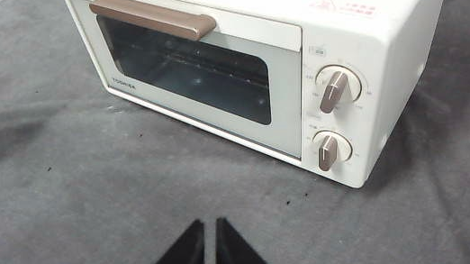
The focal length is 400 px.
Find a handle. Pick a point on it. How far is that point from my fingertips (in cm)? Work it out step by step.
Where the fingertips would meet: pixel (211, 232), depth ≈ 12.3 cm
Handle: pixel (174, 22), depth ≈ 35.5 cm
Ahead = object depth − fingertip depth = 35.5 − 12.3 = 23.2 cm
Right of the fingertips ≈ -3.1 cm
Down from the fingertips ≈ -12.8 cm
Straight-line distance = √(ahead² + right² + down²) = √(23.2² + (-3.1)² + (-12.8)²) = 26.7 cm
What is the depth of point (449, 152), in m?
0.444
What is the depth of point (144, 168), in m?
0.495
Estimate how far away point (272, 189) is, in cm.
44.7
